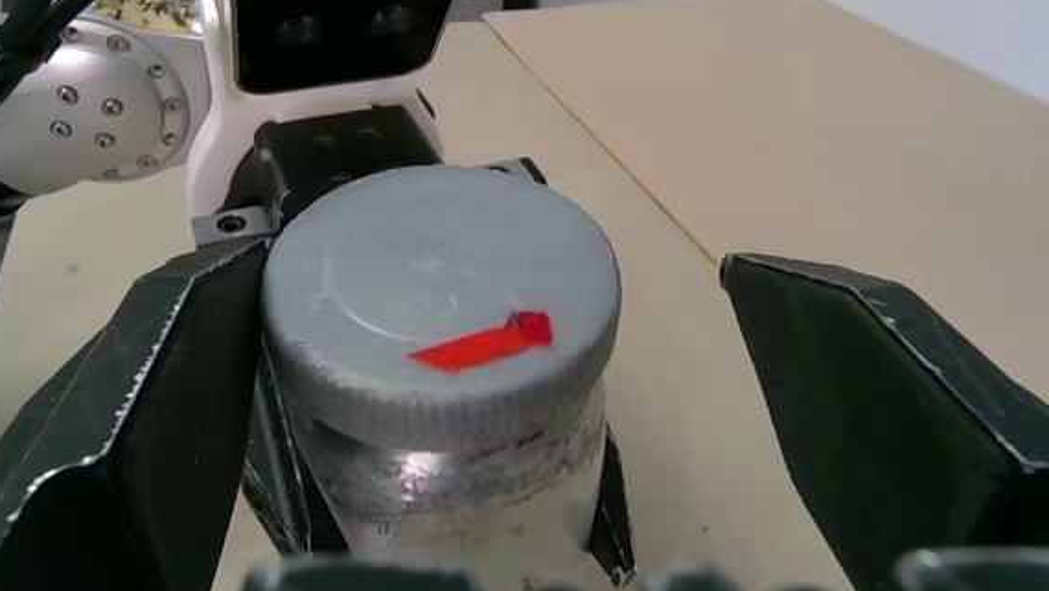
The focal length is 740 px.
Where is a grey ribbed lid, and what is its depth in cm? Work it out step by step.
Pixel: (444, 291)
Edge pixels: (265, 308), (619, 308)
Size in pixels = 619 - 265 = 354 px
True size ≈ 4.3 cm
Depth = focal length · true size / size in pixels = 740 · 4.3 / 354 = 9.0 cm
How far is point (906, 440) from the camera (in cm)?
6.8
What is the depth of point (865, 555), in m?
0.07
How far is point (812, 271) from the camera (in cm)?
8.5
